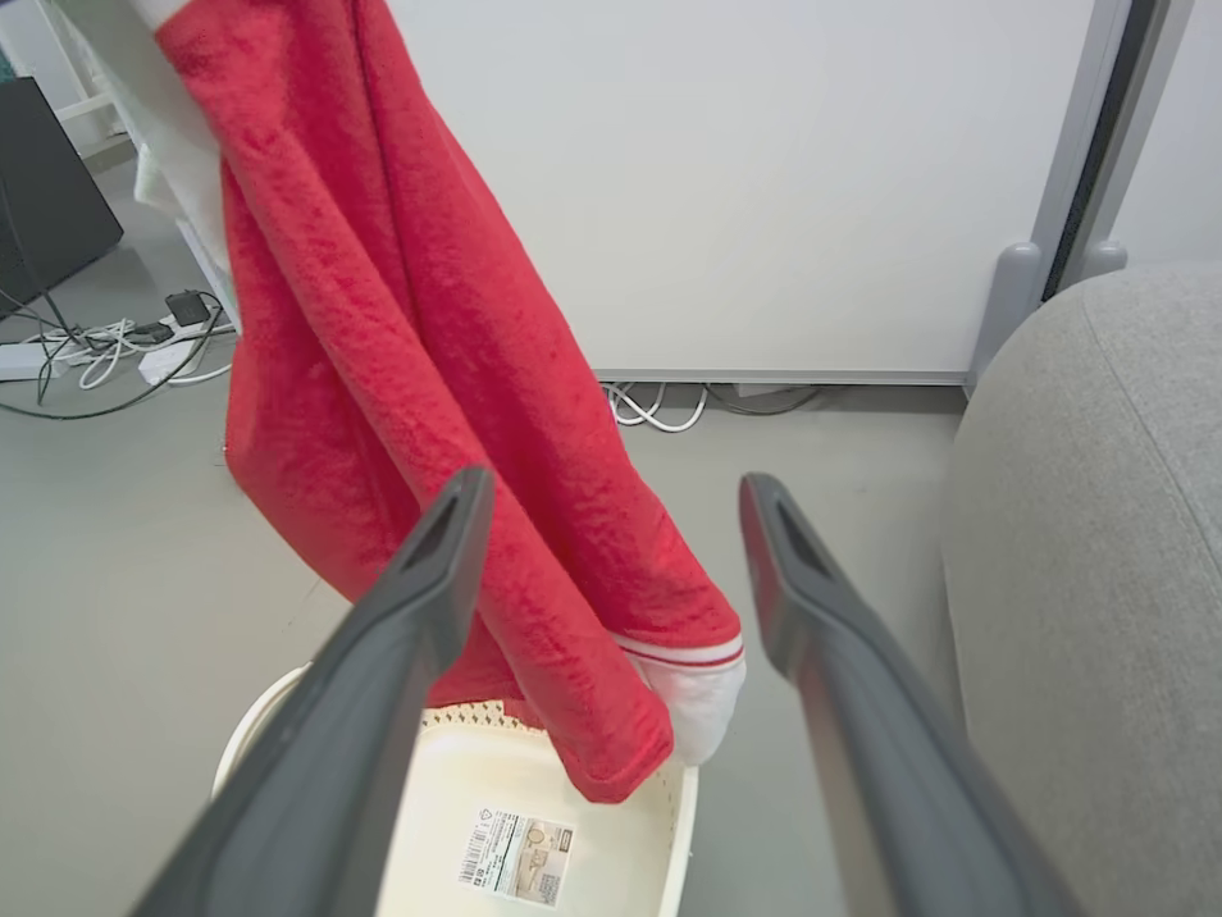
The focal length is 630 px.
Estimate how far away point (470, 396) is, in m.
0.185
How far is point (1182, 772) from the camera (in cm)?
20.6
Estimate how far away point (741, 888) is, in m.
0.455
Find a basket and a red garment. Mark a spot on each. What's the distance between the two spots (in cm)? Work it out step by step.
Basket: pixel (514, 849), depth: about 48.6 cm
Red garment: pixel (411, 373), depth: about 15.2 cm
Offset in the image plane: about 33.0 cm
Depth offset = 48.6 - 15.2 = 33.4 cm
Total distance = sqrt(offset in the image plane^2 + depth offset^2) = sqrt(33.0^2 + 33.4^2) = 47.0 cm
